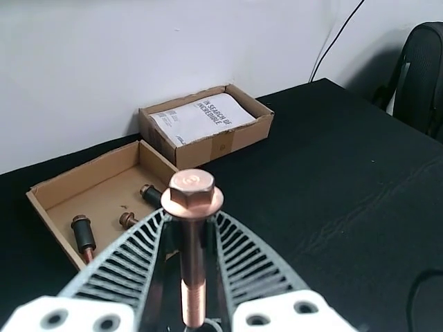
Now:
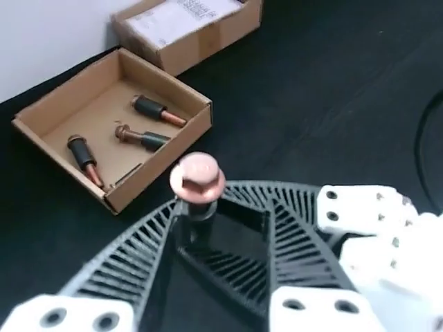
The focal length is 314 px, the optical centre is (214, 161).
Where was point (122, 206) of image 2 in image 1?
hidden
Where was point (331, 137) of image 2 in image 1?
[325, 257]
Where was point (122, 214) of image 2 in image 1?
hidden
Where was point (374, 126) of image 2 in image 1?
[365, 251]
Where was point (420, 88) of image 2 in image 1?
[409, 220]
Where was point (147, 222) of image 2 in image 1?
on the gripper
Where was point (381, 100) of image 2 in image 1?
[372, 226]
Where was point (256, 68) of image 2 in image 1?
[260, 175]
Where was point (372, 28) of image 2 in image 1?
[367, 156]
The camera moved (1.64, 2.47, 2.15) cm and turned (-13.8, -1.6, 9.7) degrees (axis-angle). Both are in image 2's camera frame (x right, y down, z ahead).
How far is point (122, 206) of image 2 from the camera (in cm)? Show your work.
Match in image 1: hidden, so can't triangulate
Depth ≈ 30.1 cm
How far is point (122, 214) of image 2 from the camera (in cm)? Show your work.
Match in image 1: hidden, so can't triangulate
Depth ≈ 30.4 cm
